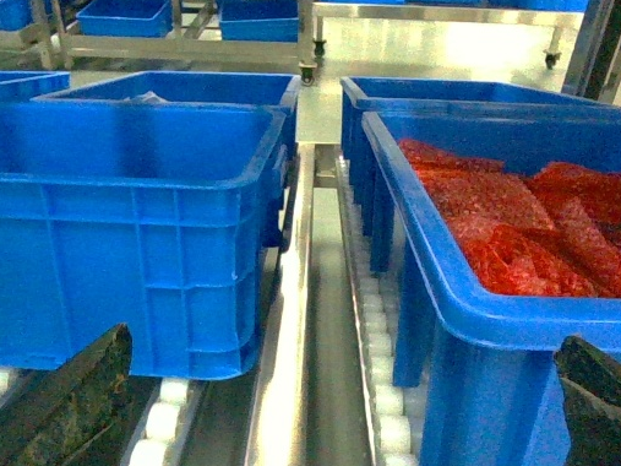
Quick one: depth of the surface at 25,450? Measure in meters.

around 0.065 m

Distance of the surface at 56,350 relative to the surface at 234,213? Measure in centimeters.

around 18.5 cm

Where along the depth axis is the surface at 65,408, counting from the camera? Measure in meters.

around 0.073 m

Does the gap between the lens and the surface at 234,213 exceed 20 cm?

yes

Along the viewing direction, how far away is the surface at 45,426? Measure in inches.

around 2.7 in

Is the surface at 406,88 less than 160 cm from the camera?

yes

